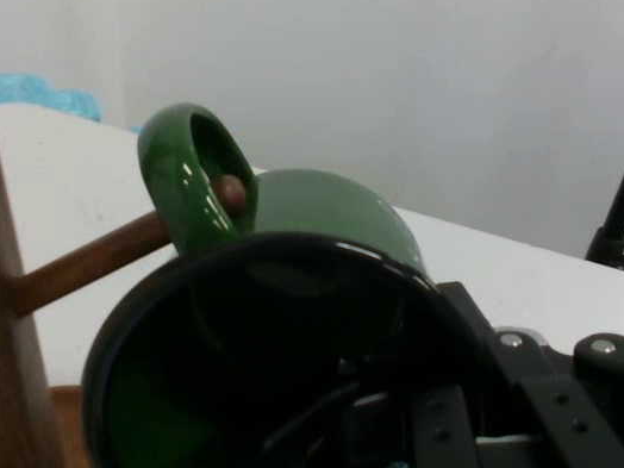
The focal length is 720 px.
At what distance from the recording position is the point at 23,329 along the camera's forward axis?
18.1cm

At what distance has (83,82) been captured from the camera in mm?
897

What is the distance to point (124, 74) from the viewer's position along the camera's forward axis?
3.029 ft

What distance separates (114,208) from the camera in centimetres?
46.0

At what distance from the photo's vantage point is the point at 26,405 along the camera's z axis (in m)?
0.188

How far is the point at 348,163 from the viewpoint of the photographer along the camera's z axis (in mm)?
915

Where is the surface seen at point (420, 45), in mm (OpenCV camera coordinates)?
(120, -208, 797)

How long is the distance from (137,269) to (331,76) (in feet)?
1.634

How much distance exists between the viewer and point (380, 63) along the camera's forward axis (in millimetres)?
823

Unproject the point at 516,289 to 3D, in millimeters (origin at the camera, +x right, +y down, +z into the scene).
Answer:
(124, 34, 435)

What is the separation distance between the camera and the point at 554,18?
0.740 m

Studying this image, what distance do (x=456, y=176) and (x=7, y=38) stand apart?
53.0cm

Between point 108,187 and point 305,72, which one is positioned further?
point 305,72

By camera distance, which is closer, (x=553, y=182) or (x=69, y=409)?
(x=69, y=409)

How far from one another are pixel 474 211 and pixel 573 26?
0.256 m

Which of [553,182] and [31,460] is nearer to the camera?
[31,460]

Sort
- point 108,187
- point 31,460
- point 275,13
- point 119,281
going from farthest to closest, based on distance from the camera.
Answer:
1. point 275,13
2. point 108,187
3. point 119,281
4. point 31,460

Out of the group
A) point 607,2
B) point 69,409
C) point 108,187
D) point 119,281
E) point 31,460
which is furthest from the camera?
point 607,2

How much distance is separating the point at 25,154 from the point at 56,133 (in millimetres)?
35

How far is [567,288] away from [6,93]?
54.3cm

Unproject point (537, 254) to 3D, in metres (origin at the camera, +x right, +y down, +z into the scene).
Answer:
(0.148, 0.013, 0.472)

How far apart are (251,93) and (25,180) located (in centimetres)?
44.4

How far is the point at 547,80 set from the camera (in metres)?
0.781
